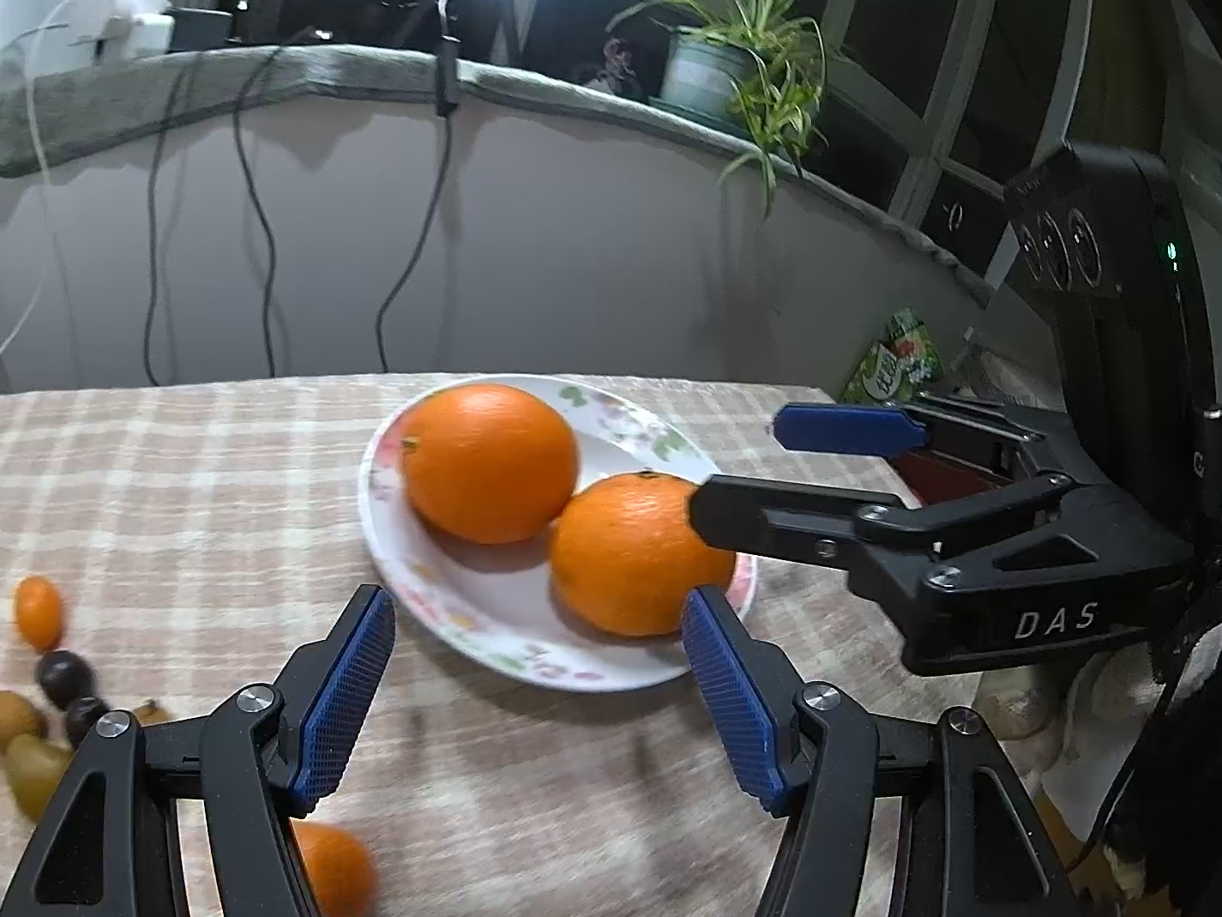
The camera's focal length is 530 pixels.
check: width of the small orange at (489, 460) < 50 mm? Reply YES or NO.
NO

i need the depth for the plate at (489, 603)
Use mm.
207 mm

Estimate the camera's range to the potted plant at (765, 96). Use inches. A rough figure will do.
14 in

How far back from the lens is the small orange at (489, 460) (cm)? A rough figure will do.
19 cm

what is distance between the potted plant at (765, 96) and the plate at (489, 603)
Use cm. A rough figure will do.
45 cm

